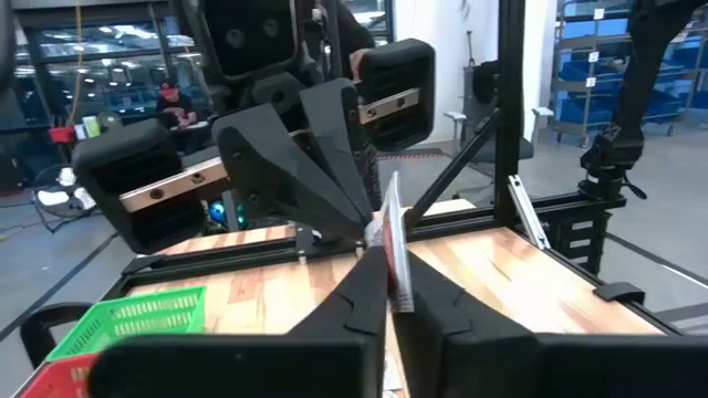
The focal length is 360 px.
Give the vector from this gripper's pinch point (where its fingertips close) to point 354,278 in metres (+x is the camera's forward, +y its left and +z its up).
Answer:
(-0.028, 0.010, 0.002)

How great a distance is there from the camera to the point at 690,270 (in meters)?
1.878

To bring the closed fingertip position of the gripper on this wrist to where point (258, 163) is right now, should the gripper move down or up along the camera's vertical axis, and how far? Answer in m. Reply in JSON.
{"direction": "up", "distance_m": 0.037}

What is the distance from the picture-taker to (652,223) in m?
2.404

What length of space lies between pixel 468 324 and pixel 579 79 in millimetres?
4821

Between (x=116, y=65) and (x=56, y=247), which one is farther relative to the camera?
(x=116, y=65)

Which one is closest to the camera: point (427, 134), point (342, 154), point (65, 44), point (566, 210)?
point (342, 154)

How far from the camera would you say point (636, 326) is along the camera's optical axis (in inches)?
16.93

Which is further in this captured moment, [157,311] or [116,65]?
[116,65]

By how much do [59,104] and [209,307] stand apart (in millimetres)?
4611

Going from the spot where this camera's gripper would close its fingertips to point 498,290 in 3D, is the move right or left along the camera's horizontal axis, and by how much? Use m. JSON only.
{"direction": "right", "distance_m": 0.199}

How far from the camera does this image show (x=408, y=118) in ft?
0.755

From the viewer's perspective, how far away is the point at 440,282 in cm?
7.9

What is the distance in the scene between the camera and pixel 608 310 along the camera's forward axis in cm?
46.2

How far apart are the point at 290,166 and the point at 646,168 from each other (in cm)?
432.8

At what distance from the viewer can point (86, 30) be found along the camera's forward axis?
373.4cm

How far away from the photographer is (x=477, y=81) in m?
2.867

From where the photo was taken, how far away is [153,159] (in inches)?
6.57

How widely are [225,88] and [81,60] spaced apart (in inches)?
187.79

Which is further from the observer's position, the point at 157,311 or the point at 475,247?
the point at 475,247

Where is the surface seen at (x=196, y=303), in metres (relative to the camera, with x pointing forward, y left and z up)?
(0.463, 0.208, -0.131)

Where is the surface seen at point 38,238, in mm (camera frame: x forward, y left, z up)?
(3195, 2867, -324)

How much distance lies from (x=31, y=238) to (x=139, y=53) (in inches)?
83.05

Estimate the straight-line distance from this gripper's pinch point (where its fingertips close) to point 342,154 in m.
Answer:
0.065

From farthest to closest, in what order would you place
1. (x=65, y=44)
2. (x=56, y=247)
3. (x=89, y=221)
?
(x=65, y=44), (x=89, y=221), (x=56, y=247)

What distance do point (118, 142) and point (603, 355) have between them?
0.181 metres

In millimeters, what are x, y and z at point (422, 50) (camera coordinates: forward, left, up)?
(200, -37, 85)
